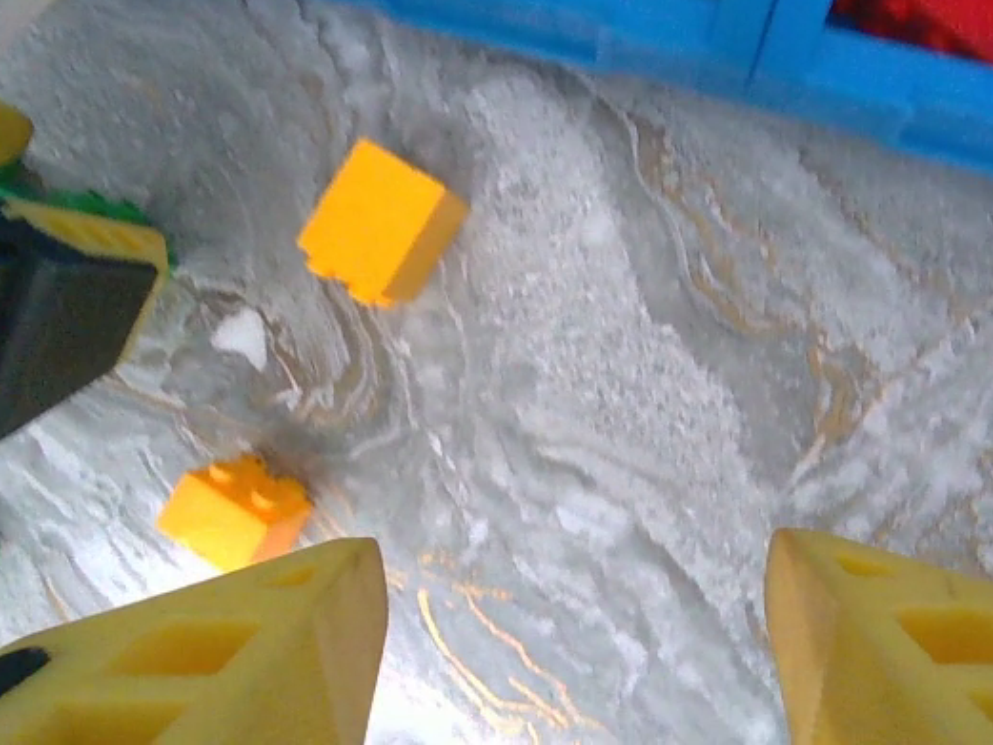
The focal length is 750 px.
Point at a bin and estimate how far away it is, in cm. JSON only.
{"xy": [528, 12], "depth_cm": 20.4}
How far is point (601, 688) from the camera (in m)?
0.233
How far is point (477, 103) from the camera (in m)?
0.254
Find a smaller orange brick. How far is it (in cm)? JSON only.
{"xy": [235, 513], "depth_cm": 21.8}
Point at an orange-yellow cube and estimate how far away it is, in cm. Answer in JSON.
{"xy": [382, 221], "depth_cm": 22.1}
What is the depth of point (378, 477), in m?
0.247
